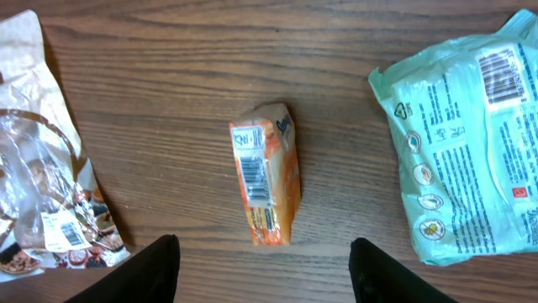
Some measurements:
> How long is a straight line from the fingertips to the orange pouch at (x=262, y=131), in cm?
6.2 cm.
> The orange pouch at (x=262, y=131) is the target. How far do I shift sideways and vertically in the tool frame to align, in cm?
Left by 0.2 cm; up by 2.2 cm.
